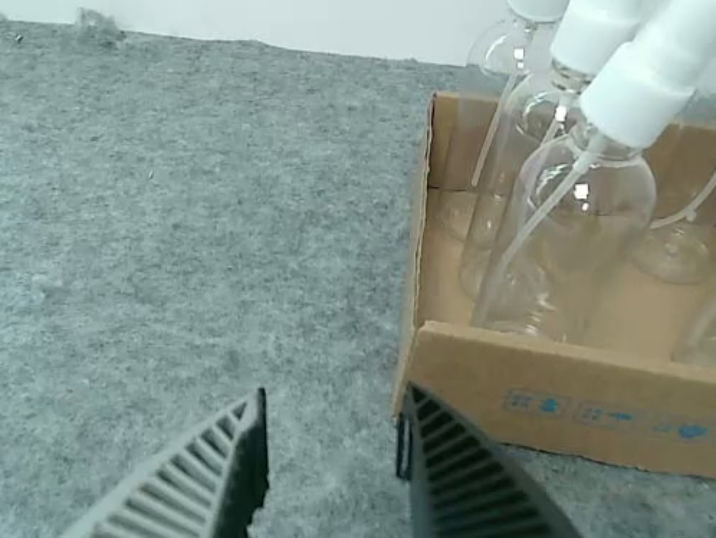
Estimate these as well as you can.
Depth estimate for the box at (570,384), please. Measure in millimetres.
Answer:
About 230mm from the camera.
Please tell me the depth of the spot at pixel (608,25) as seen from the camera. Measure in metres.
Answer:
It's about 0.22m away.
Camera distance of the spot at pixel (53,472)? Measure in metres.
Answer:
Somewhere near 0.24m.
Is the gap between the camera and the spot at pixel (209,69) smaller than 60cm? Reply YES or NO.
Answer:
YES
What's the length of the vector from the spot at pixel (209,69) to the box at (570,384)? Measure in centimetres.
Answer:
I'd say 35cm.
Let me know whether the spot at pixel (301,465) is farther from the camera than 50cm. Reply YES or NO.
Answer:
NO
